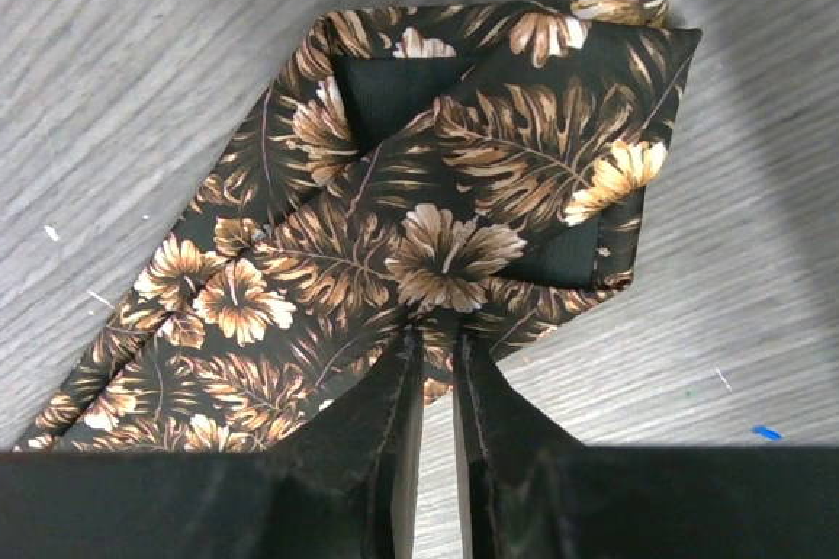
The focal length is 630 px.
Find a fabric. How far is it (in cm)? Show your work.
Location: (446, 233)
Opposite edges: (228, 145), (518, 349)
Apparent size = sqrt((518 - 228)**2 + (349 - 145)**2) = 355 px
Physical size ~ 7.4 cm
Depth = focal length * physical size / apparent size = 630 * 7.4 / 355 = 13.1 cm
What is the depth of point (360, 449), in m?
0.08
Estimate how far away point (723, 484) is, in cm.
3.3
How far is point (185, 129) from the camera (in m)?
0.13
